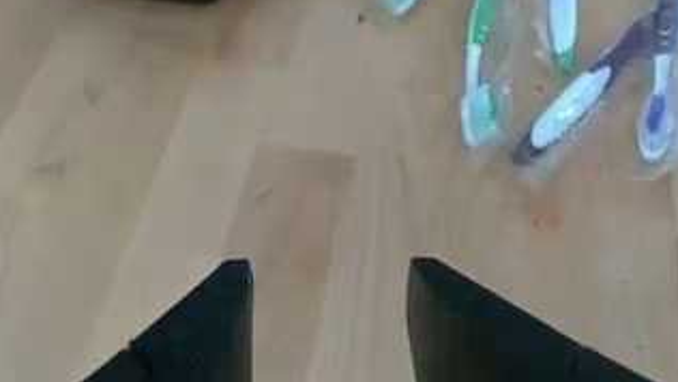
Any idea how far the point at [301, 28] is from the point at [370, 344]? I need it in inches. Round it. 7 in
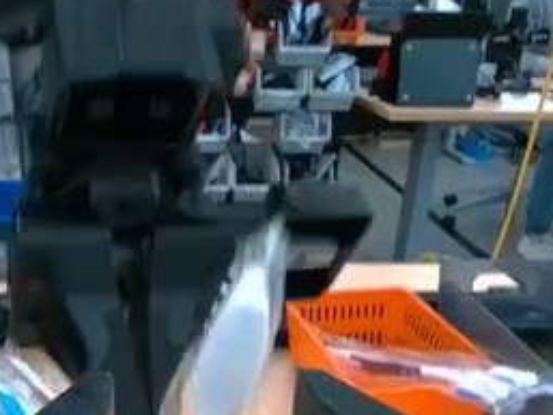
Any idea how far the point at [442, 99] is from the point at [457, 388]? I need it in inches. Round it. 73 in
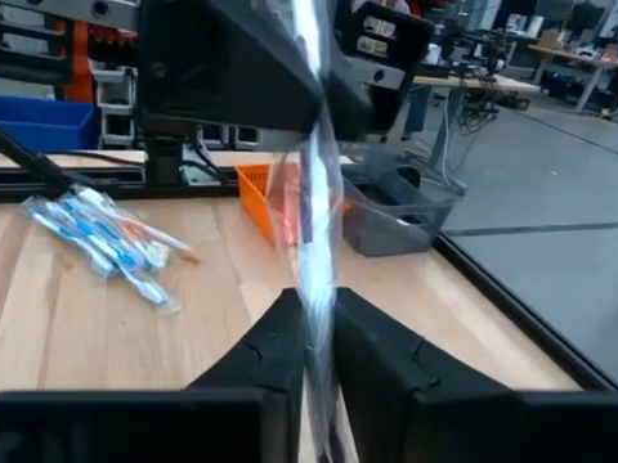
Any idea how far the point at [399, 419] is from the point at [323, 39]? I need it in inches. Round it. 4 in
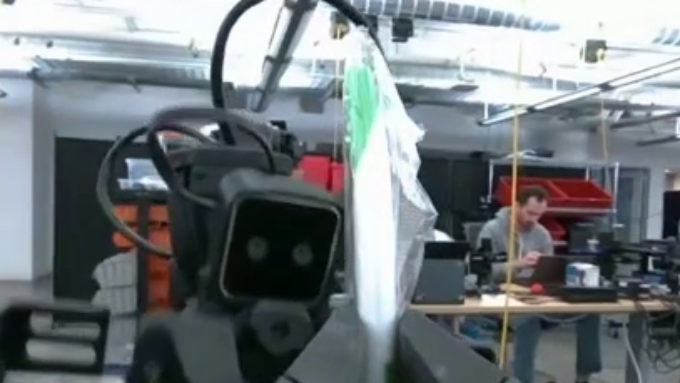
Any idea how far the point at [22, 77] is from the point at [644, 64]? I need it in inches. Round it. 228 in
